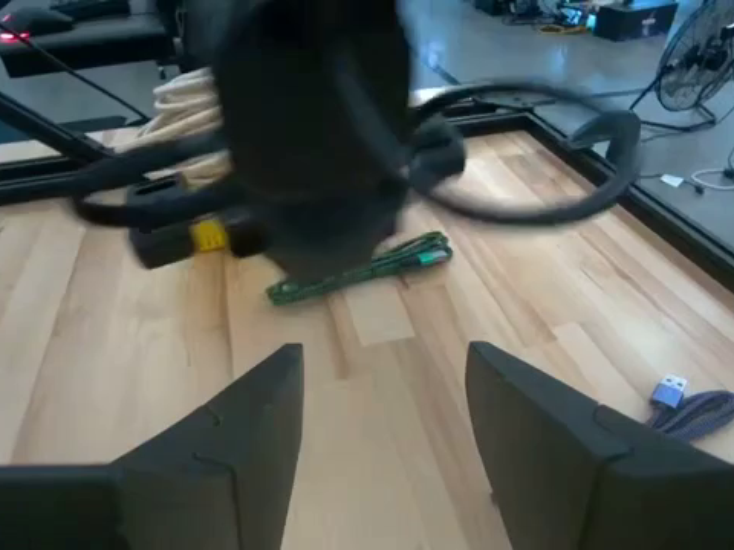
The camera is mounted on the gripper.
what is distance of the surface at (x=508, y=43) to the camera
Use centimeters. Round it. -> Depth: 406 centimeters.
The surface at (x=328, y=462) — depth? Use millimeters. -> Close to 292 millimeters.
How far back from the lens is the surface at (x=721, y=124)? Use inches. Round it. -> Around 109 inches.
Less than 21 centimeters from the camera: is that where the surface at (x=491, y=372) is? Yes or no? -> Yes
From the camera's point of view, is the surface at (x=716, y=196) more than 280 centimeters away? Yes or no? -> No
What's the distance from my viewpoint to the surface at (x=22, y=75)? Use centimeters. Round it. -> Maybe 87 centimeters.
